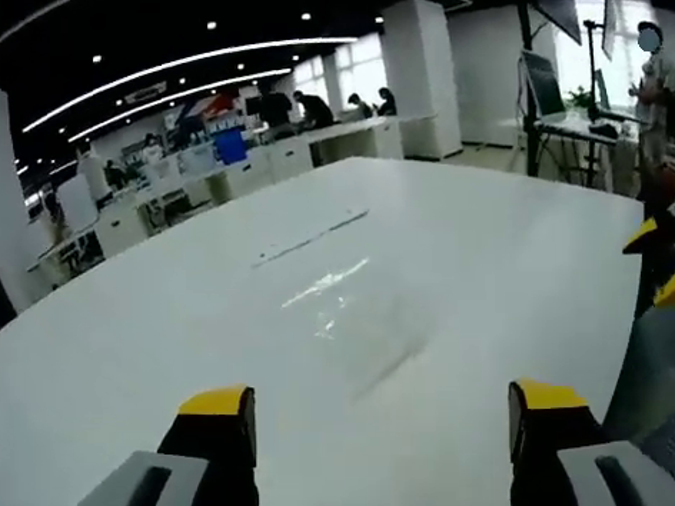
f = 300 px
The surface at (579,252) appears at a camera distance of 381 mm.
The glossy white table located at (481,249) and the surface at (363,309) differ in depth, and the closer of them is the surface at (363,309).
Checking the surface at (469,0) against the surface at (466,192), the one with less depth is the surface at (466,192).
The z-distance from the camera to the surface at (511,255) is 427 mm.
The distance from the camera to the surface at (508,423) is 203 mm.
The camera is separated from the surface at (389,360) by 310 mm.
As the crow flies, the glossy white table located at (481,249) to the surface at (511,255) is 54 mm.
